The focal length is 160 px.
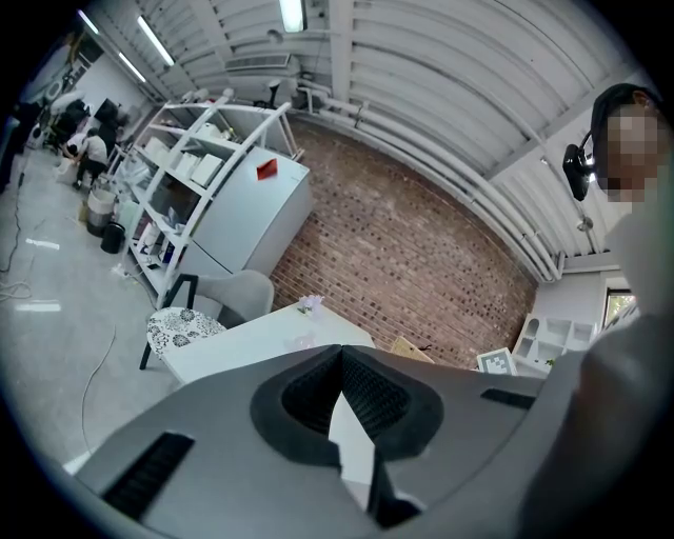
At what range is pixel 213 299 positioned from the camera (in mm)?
791

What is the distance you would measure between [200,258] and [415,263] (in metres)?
1.865

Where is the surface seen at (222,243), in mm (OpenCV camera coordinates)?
(-779, -161, 918)

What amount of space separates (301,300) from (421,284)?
1249 millimetres

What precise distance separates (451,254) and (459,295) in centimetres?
47.4

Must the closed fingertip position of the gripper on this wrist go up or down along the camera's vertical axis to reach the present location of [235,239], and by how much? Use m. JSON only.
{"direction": "up", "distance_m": 0.238}

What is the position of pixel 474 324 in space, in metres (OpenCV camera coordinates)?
(1.615, 0.685, 1.506)

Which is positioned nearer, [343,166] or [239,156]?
[239,156]

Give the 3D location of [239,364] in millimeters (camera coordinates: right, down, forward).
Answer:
(-220, 214, 285)

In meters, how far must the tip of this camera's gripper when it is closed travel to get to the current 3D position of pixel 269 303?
0.830

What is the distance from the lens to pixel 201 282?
716mm

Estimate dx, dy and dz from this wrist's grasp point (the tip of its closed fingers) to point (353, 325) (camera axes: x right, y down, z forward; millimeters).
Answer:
(111, 445, 1201)

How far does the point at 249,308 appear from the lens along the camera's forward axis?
828 mm

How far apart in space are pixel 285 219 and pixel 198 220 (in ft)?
2.229

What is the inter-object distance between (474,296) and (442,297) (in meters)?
0.477

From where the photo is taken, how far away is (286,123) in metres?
1.096

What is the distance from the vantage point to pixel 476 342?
4.900 ft

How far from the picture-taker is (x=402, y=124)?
56.58 inches

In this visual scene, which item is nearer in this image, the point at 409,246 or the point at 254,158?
the point at 254,158

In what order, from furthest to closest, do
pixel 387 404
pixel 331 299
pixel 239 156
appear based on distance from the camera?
1. pixel 331 299
2. pixel 239 156
3. pixel 387 404

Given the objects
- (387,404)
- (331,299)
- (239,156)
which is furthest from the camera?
(331,299)

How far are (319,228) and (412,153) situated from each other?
127.6 centimetres

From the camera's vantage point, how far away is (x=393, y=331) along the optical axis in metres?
1.492

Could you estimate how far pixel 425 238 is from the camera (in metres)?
1.559

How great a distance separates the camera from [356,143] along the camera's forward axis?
1639 mm

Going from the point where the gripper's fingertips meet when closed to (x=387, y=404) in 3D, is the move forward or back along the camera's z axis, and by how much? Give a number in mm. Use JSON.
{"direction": "back", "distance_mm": 47}

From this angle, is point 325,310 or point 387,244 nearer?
point 325,310
